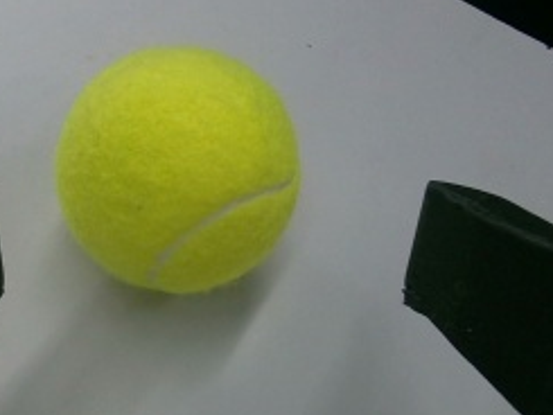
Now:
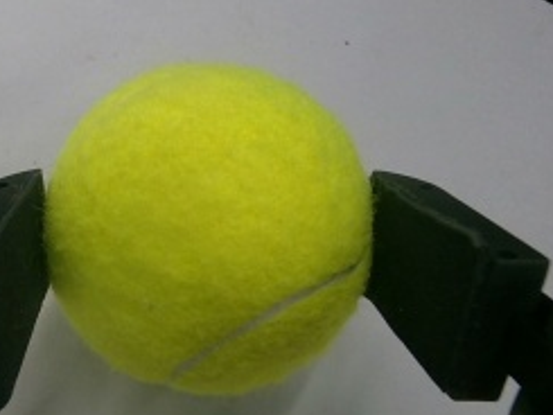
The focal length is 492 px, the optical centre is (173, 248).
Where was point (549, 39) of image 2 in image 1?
[487, 44]
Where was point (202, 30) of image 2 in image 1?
[185, 35]
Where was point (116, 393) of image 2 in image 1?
[118, 315]
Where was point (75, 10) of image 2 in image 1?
[78, 18]
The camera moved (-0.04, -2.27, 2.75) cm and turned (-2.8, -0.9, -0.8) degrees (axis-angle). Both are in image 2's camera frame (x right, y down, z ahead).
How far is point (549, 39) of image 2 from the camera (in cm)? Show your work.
Same point in image 1: (487, 44)
Lens distortion: small
With the camera's turn undone = (487, 44) rotated by (2.8, 0.9, 0.8) degrees = (508, 18)
Disparity in x = 508 - 549 = -41 px
Pixels from centre = 508 - 173 = 335 px
Depth = (focal length * move right - pixels from centre * move ahead) / disparity = (492 * (-0.04) - 335 * 2.75) / (-41) = (-19.68 - 921.25) / (-41) = -940.93 / (-41) = 22.9 cm
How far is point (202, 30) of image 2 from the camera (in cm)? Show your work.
Same point in image 1: (185, 35)
Lens distortion: small
With the camera's turn undone = (185, 35) rotated by (2.8, 0.9, 0.8) degrees = (196, 6)
Disparity in y = 6 - 30 = -24 px
Pixels from centre = 6 - 248 = -242 px
Depth = (focal length * move down - pixels from centre * move ahead) / disparity = (492 * (-2.27) - (-242) * 2.75) / (-24) = (-1116.84 - (-665.5)) / (-24) = -451.34 / (-24) = 18.8 cm
